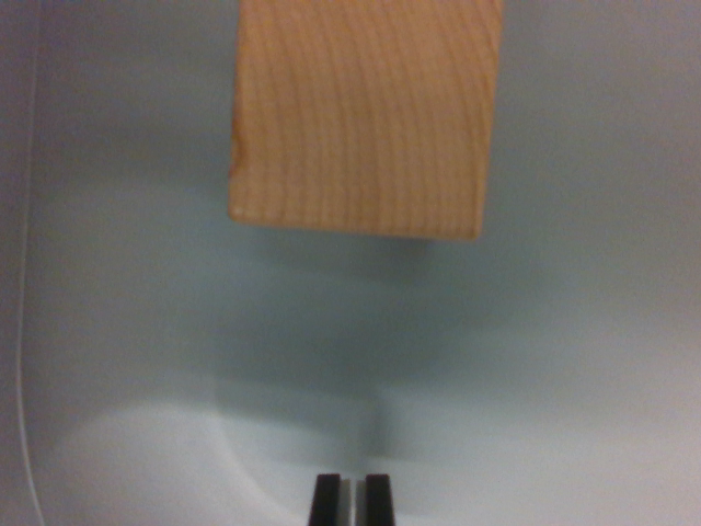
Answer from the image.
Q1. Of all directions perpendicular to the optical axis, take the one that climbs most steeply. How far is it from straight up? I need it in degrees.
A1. Approximately 84 degrees.

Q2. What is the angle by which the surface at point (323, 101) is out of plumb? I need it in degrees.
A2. Approximately 89 degrees.

